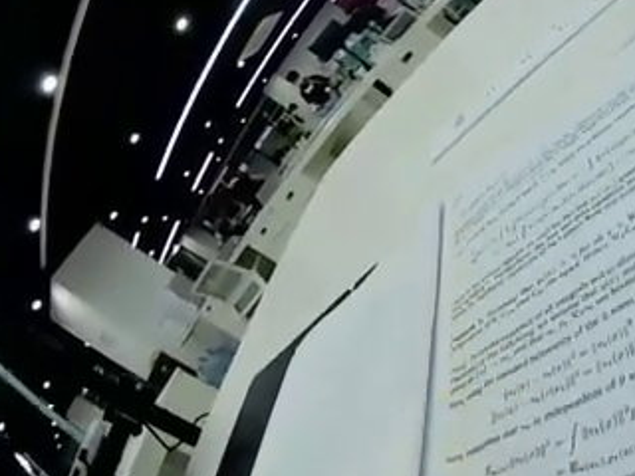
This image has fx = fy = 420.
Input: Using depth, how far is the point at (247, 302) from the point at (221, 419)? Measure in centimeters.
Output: About 287.1cm.
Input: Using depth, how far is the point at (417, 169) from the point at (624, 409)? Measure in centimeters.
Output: About 33.4cm.
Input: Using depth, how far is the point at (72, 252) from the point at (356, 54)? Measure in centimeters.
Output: About 439.3cm.
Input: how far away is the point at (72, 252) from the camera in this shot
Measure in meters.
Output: 4.372m, roughly.
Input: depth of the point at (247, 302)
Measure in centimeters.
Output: I'd estimate 331.7cm.
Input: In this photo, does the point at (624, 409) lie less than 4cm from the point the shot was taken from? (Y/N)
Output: N
